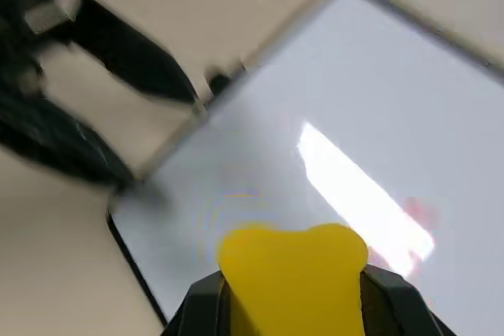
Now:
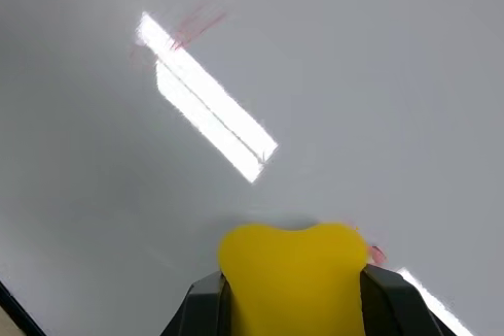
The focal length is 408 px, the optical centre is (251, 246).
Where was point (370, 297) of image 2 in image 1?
on the gripper
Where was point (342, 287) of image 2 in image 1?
moved
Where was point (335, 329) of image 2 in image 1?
moved
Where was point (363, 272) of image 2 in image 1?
on the gripper
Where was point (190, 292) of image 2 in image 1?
on the gripper
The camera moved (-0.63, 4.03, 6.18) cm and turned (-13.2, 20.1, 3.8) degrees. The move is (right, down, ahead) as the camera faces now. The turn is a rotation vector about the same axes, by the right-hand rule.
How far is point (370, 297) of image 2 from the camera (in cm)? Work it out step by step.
Same point in image 1: it moves with the camera, so can't triangulate
Estimated depth: about 8.5 cm
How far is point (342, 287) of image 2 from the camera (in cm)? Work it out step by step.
Same point in image 1: it moved, so can't triangulate
Estimated depth: about 9.2 cm
